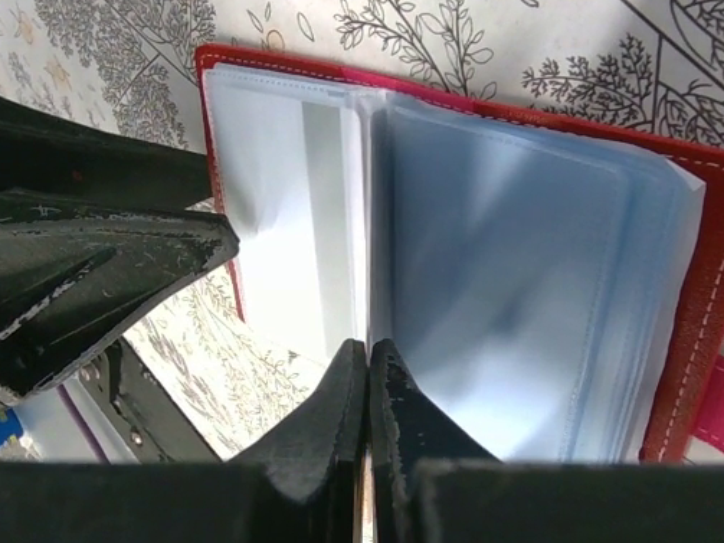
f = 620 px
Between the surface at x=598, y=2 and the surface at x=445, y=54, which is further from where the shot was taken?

The surface at x=445, y=54

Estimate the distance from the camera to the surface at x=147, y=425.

About 40.1 centimeters

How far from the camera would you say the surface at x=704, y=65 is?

About 10.3 centimeters

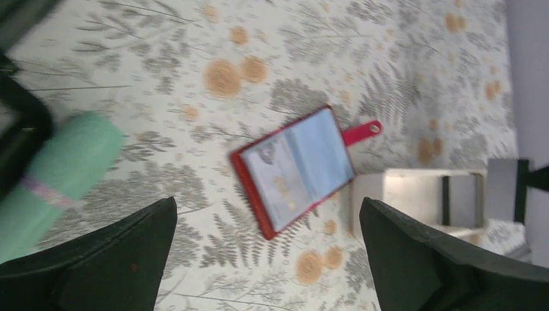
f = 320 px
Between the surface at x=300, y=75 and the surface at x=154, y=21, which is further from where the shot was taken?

The surface at x=300, y=75

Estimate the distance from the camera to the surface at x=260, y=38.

About 36.9 centimeters

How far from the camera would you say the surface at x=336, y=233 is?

About 41.2 centimeters

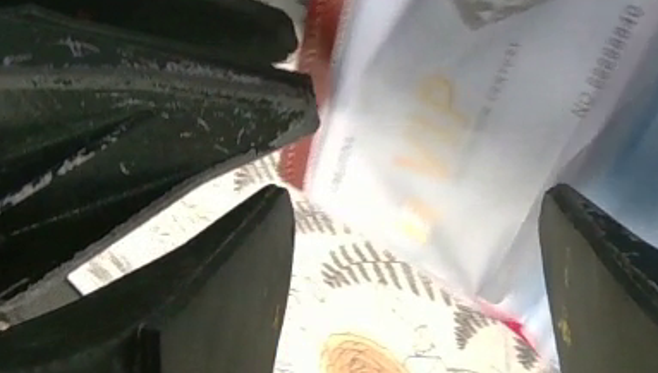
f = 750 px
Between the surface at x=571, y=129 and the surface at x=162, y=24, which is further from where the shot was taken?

The surface at x=162, y=24

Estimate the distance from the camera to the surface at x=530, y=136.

About 14.4 centimeters

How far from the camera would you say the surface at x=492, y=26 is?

About 13.7 centimeters

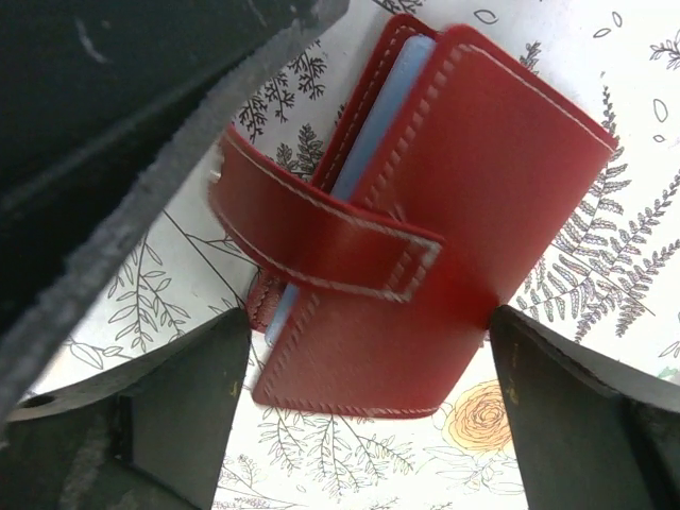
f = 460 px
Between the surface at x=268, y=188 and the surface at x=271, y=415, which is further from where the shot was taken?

The surface at x=271, y=415

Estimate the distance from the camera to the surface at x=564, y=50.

About 13.0 centimeters

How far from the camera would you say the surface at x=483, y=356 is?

About 17.2 centimeters

